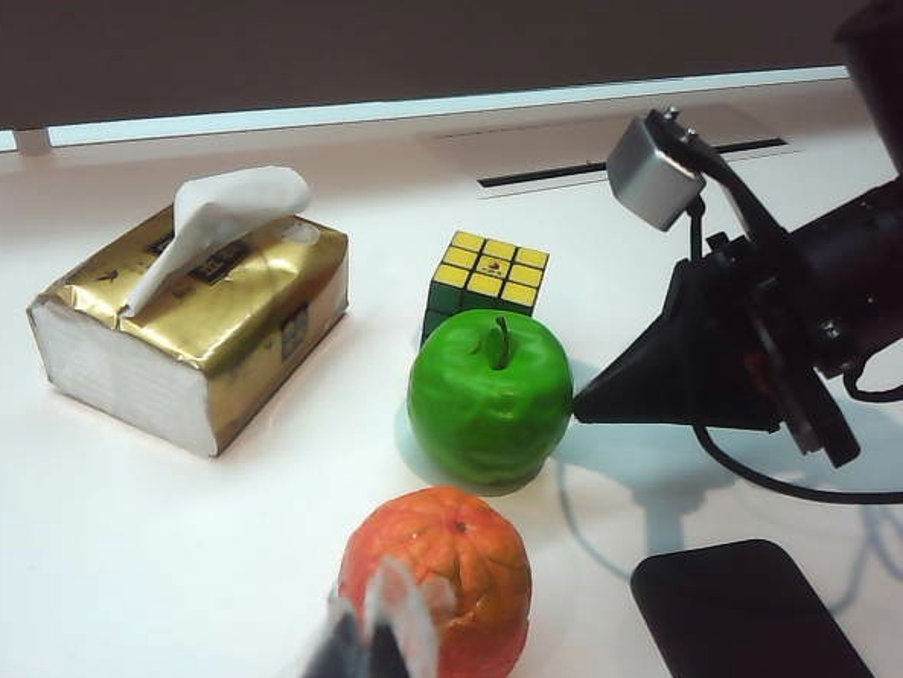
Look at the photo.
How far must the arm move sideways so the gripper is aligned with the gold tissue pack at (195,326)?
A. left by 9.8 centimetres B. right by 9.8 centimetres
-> A
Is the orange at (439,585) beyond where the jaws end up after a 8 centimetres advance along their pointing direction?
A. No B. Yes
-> B
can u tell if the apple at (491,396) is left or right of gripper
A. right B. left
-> A
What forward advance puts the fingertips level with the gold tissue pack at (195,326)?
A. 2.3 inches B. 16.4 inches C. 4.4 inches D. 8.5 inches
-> D
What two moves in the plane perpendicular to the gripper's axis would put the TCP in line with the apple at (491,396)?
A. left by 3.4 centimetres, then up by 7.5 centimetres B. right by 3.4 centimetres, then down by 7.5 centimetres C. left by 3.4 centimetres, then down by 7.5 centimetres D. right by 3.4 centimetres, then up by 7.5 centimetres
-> B
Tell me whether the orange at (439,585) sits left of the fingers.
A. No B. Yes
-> A
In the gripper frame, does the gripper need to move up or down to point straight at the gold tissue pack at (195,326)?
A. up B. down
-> B
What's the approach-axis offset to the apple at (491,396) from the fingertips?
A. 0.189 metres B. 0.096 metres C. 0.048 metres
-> A
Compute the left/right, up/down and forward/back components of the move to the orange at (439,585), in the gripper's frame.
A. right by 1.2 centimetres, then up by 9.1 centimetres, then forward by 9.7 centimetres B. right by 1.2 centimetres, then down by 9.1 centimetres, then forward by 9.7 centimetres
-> B
